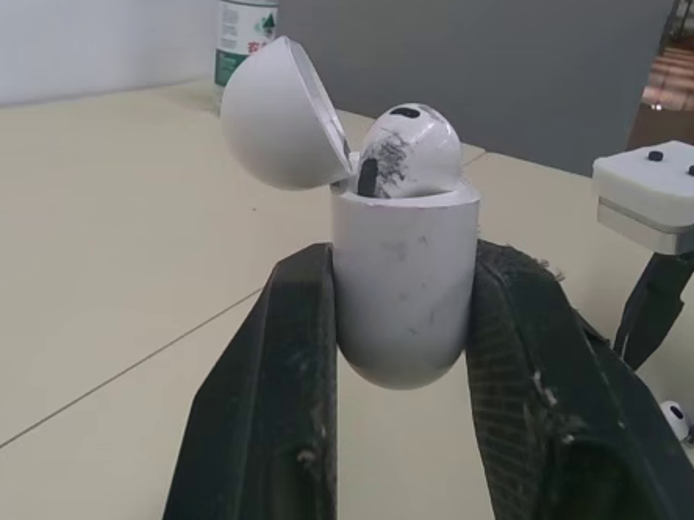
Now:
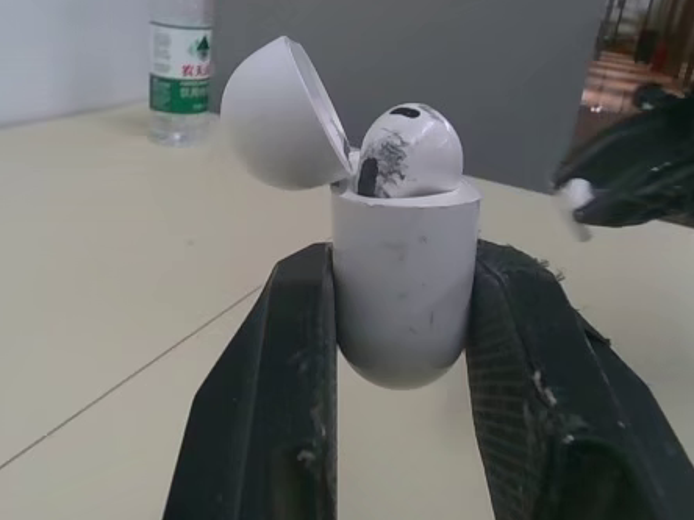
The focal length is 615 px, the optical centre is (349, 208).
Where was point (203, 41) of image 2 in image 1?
[270, 18]
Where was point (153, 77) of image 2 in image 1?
[220, 53]
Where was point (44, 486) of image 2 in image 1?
[123, 415]
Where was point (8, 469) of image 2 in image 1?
[91, 397]
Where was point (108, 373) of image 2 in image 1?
[178, 322]
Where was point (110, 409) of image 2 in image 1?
[180, 353]
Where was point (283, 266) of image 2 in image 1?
on the gripper
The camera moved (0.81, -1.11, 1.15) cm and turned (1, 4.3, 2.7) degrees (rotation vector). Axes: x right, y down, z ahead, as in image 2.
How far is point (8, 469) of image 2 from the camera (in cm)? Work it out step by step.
In image 1: (91, 397)
Lens distortion: small
Corrected for the turn = (91, 397) rotated by (-1, -4.3, -2.7) degrees = (43, 429)
Disparity in y = 429 − 469 = -40 px
Pixels from centre = 429 − 208 = 221 px
Depth = (focal length × move down − pixels from centre × move ahead) / disparity = (615 × (-1.11) − 221 × 1.15) / (-40) = (-682.65 − 254.15) / (-40) = -936.8 / (-40) = 23.4 cm
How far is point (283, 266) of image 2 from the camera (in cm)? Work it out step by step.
In image 1: it moves with the camera, so can't triangulate
Depth by eye ≈ 8.5 cm
